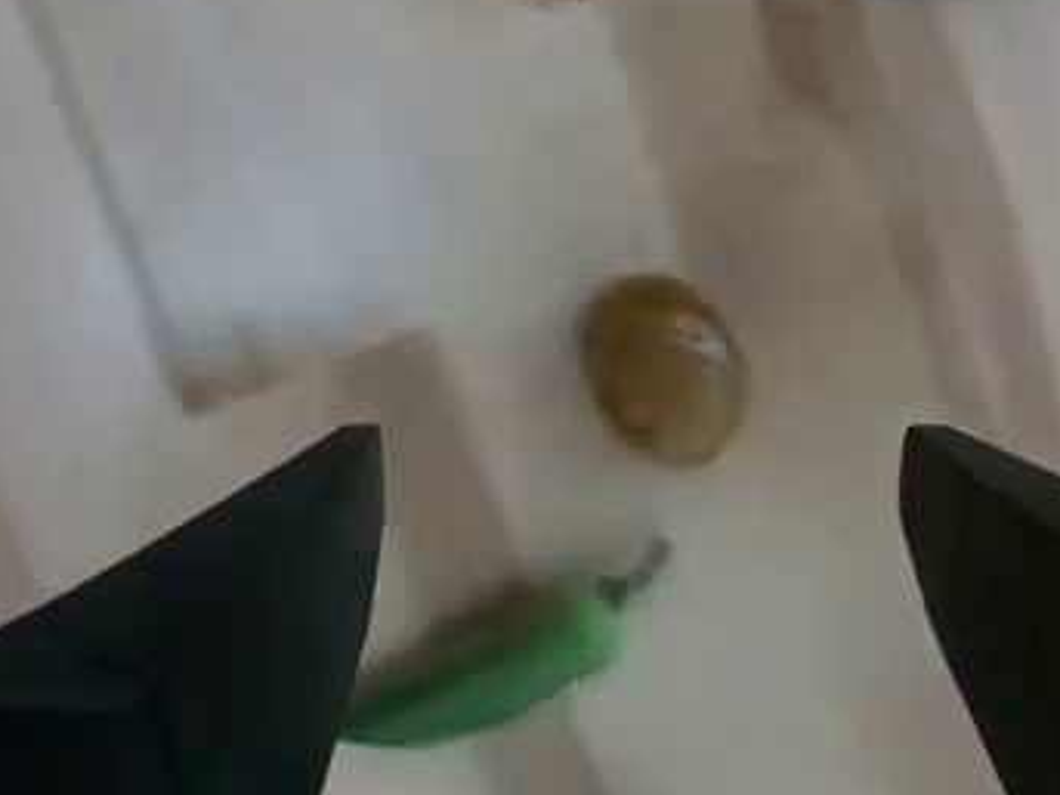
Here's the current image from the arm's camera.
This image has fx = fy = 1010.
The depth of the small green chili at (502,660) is 0.162 m.
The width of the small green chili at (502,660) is 0.017 m.
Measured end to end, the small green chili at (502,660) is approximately 0.049 m.
